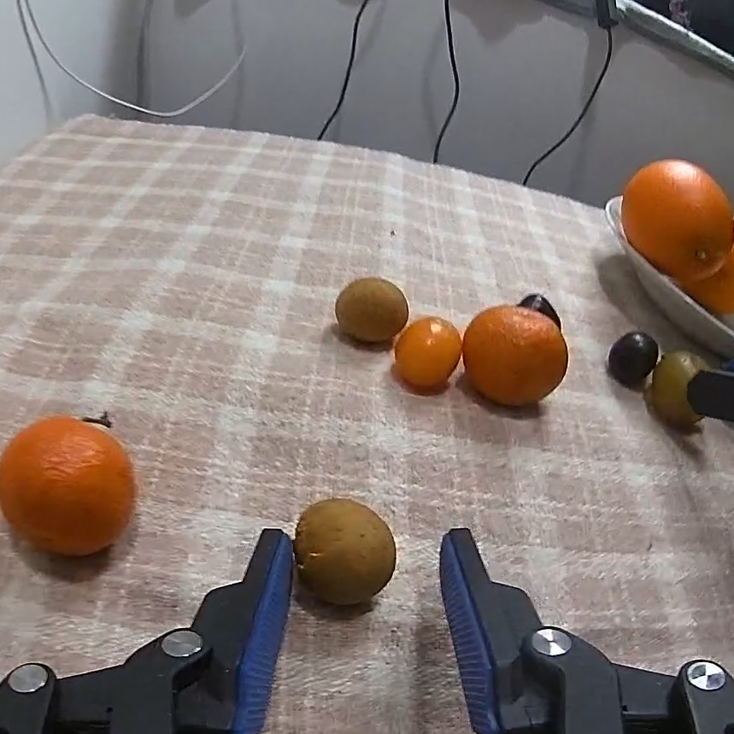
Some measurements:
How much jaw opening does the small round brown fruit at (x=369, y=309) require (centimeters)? 2.8 centimeters.
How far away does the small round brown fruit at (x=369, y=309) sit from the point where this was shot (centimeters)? 19.4 centimeters.
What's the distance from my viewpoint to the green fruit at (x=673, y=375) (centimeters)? 19.9 centimeters.
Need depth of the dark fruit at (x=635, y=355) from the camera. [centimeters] 21.4 centimeters.
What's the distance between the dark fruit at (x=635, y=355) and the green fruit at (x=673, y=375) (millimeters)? 21 millimeters.
